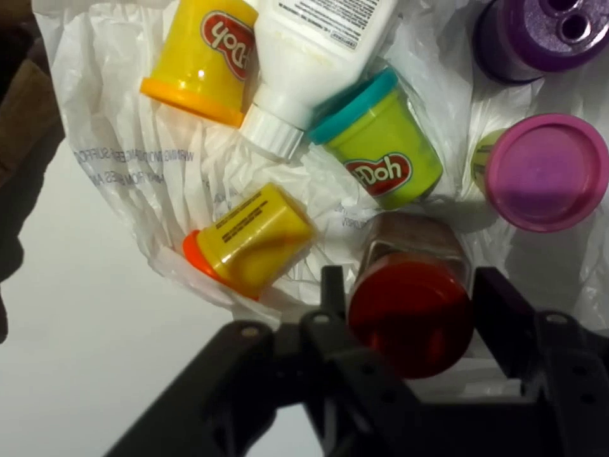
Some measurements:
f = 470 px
Operator: Checking: how far is the green tub near (391, 143) from my camera right now, in metres? Round it. Leave out the unit.
Robot: 0.21
Operator: Checking: how far is the pink-lidded tub near (545, 174) from my camera right now, in metres? Round it. Leave out the unit.
Robot: 0.20
Operator: Going by depth from the camera, is the white bottle near (308, 73) the nearer one relative to pixel (209, 429)? (Y/N)
Robot: N.
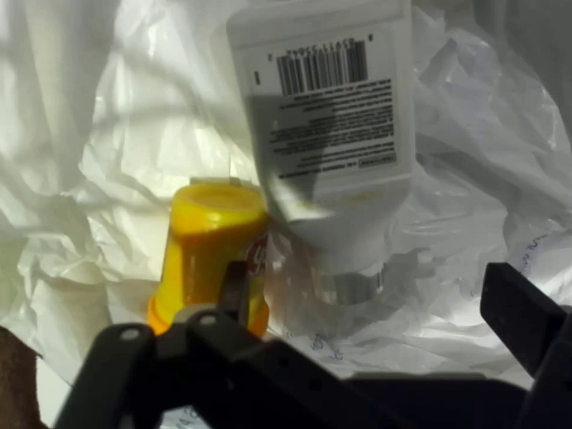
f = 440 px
Operator: Checking: how far is the white labelled box near (325, 120) from my camera right now, in metres? Round it. Leave out the unit.
Robot: 0.14
Operator: Checking: how far is the yellow tub near (217, 238) from my camera right now, in metres? Round it. Leave out the unit.
Robot: 0.15
Operator: Going by depth from the camera, is pixel (286, 318) the nearer one relative to pixel (563, 311)? (Y/N)
Robot: N.
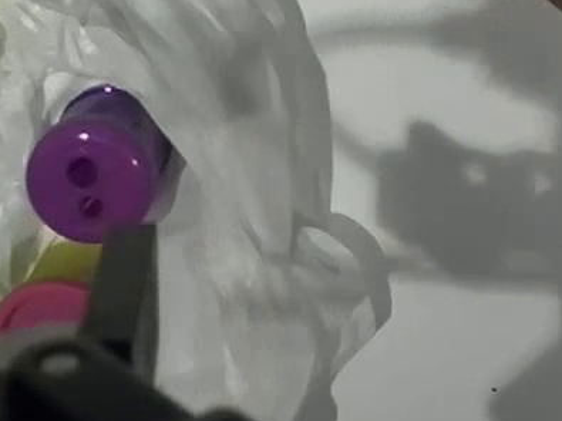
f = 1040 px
Operator: Checking: how far is the purple container near (91, 171) from my camera right now, in metres? Round it. Leave out the unit.
Robot: 0.36
Operator: Checking: how far is pixel (27, 132) from my camera right now, in metres? Round it. Leave out the unit.
Robot: 0.40
Operator: Going by depth from the camera, is pixel (53, 320) the nearer one relative to pixel (440, 416)? (Y/N)
Robot: Y.
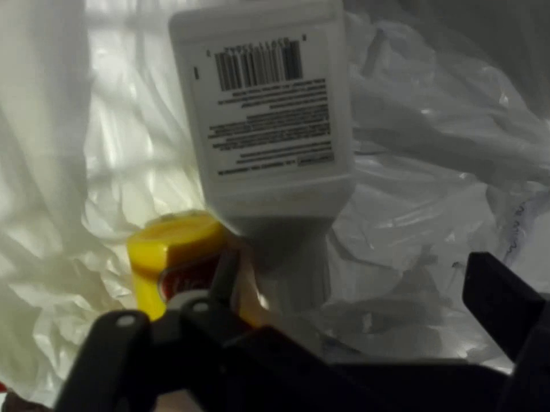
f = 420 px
Operator: Checking: how far is pixel (159, 55) from my camera right now, in metres? Round it. Leave out the unit.
Robot: 0.16
Operator: Checking: how far is the white labelled bottle near (267, 115) from my camera right now, in metres? Round it. Leave out the unit.
Robot: 0.14
Operator: Going by depth from the camera, is pixel (282, 248) the nearer one relative to pixel (188, 58)? (Y/N)
Robot: N.
